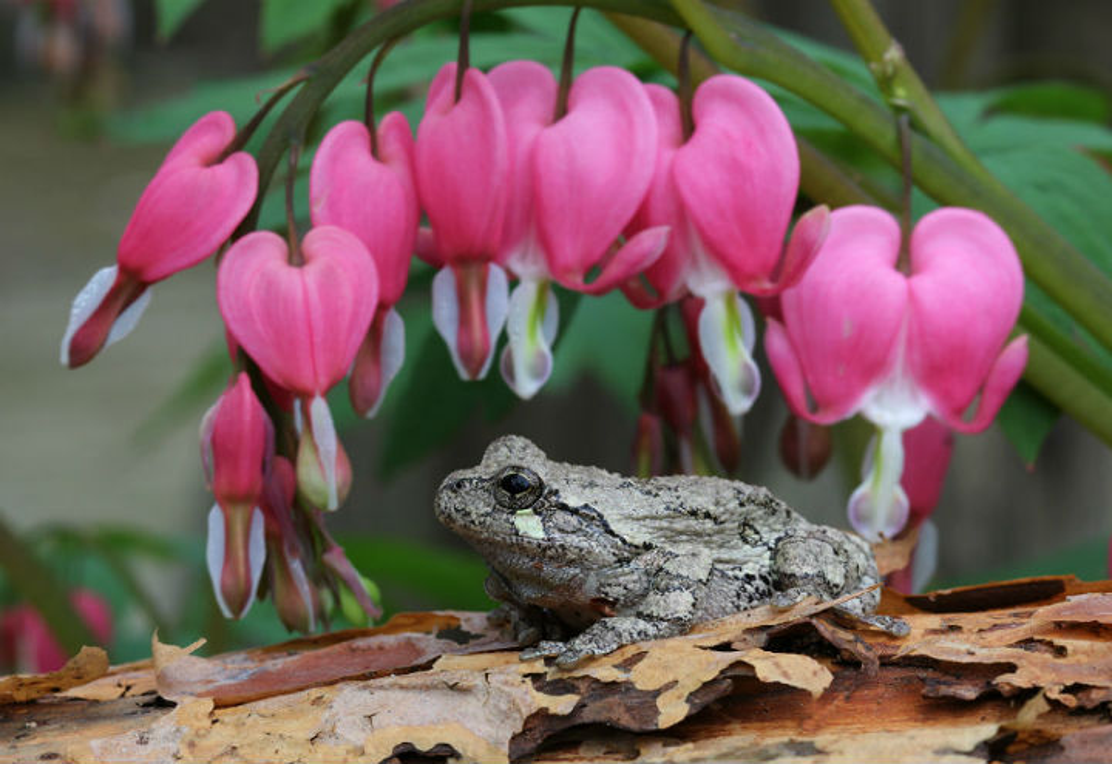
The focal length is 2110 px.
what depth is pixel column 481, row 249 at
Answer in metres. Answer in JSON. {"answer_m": 0.205}
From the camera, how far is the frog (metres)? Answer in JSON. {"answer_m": 0.228}
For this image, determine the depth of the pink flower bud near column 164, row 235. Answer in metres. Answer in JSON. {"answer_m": 0.199}
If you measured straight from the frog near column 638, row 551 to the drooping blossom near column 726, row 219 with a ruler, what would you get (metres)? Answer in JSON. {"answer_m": 0.042}
